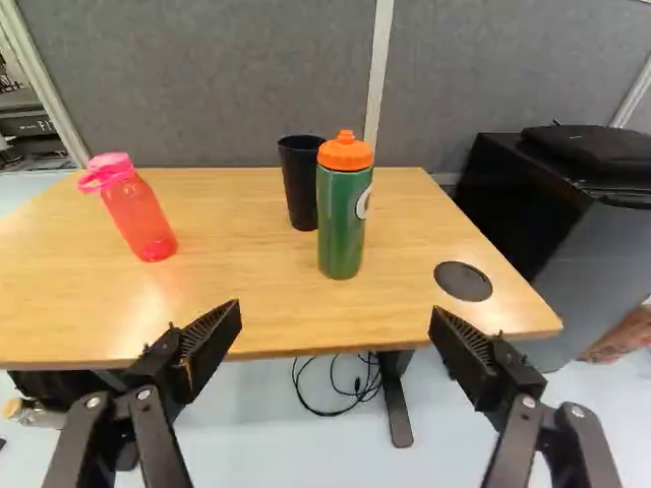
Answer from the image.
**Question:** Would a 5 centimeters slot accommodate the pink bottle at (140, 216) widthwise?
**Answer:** no

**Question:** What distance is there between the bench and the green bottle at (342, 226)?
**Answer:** Around 17.2 centimeters.

